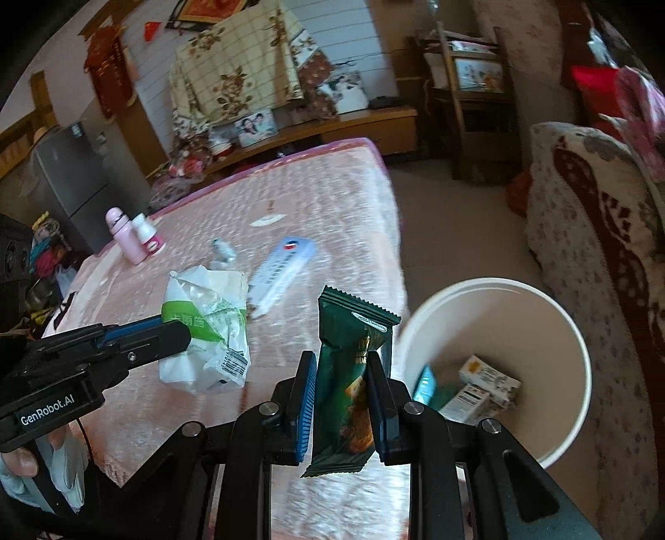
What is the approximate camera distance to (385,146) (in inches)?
49.54

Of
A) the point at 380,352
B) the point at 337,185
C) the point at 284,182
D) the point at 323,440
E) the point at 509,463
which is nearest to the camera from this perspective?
the point at 509,463

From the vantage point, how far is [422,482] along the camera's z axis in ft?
0.153

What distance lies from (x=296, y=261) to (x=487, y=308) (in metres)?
0.286

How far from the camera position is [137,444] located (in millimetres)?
190

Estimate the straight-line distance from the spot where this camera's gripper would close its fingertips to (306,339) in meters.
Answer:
0.109

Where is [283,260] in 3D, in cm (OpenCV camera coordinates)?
(-6.0, -4.0, 29.6)

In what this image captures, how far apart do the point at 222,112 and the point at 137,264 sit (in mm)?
1344

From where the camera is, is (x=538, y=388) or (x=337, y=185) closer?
(x=538, y=388)

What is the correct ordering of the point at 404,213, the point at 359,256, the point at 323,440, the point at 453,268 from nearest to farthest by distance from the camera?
the point at 323,440 < the point at 359,256 < the point at 453,268 < the point at 404,213

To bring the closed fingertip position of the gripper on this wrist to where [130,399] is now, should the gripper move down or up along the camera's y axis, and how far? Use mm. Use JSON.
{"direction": "down", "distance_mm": 101}

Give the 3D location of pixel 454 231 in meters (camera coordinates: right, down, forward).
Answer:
(0.494, -0.264, 0.956)

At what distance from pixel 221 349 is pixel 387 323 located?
87 millimetres

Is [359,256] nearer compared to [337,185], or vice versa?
[359,256]

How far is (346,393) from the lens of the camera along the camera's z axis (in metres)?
0.101

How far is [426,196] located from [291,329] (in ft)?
3.875

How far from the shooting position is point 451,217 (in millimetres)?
1017

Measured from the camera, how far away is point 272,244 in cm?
36.6

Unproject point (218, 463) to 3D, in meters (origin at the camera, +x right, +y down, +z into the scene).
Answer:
(-0.036, 0.052, 0.060)

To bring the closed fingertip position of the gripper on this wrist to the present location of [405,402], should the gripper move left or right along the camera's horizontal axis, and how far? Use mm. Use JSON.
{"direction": "right", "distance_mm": 23}

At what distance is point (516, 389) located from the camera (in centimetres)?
35.4

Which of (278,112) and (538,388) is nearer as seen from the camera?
(538,388)

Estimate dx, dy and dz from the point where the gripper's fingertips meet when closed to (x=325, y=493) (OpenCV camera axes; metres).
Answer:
(-0.008, 0.101, 0.010)

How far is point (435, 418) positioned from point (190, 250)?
1.686ft

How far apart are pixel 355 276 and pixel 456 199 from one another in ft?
3.603

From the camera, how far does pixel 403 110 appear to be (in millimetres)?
1091

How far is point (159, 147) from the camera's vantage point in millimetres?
1429
